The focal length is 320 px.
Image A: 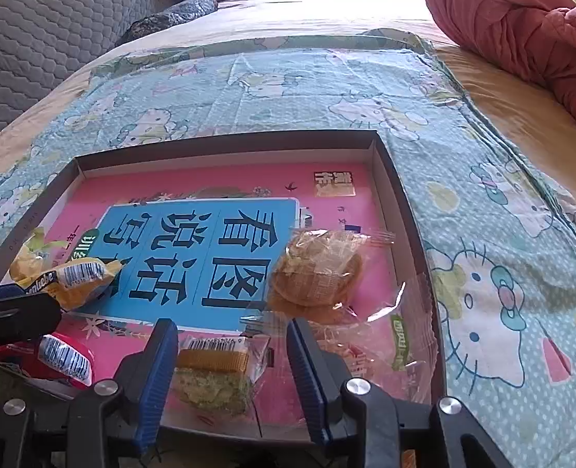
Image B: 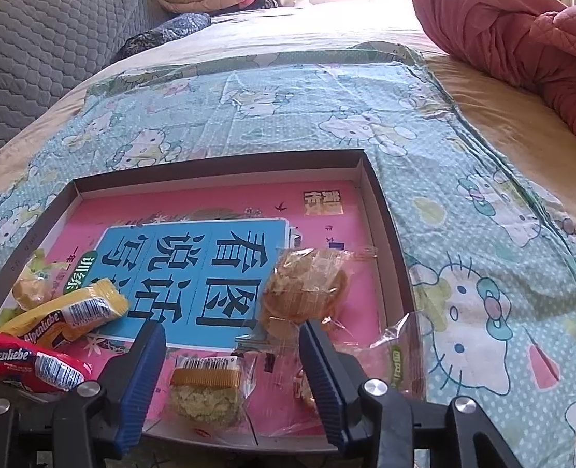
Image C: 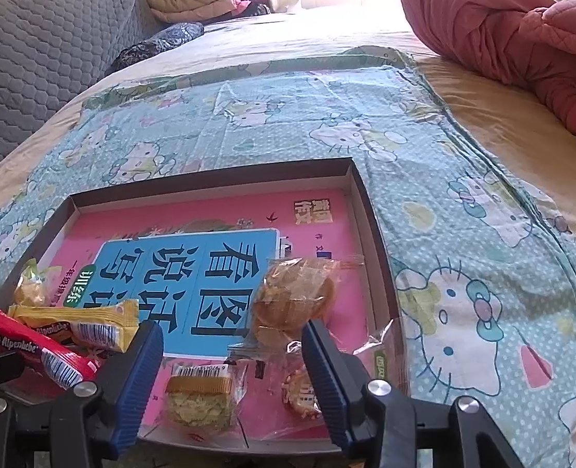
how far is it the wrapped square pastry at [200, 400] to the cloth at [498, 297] Somewhere around 8.3 inches.
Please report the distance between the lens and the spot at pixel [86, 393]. Looks like 2.5 inches.
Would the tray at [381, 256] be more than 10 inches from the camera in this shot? no
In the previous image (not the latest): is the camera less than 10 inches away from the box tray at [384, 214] yes
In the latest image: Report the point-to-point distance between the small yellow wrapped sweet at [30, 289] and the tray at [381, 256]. Looks like 10.4 inches.
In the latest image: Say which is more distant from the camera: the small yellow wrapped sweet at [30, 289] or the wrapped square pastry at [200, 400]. That would be the small yellow wrapped sweet.
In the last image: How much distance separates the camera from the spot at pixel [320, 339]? I'd estimate 4.0 inches.
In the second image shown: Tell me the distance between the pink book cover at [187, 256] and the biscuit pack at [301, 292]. Somewhere around 4.1 inches.
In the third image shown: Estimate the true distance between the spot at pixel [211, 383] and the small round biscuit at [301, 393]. Roughly 1.8 inches in a straight line.
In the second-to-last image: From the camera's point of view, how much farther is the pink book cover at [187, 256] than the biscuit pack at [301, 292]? 2.5 inches more distance.
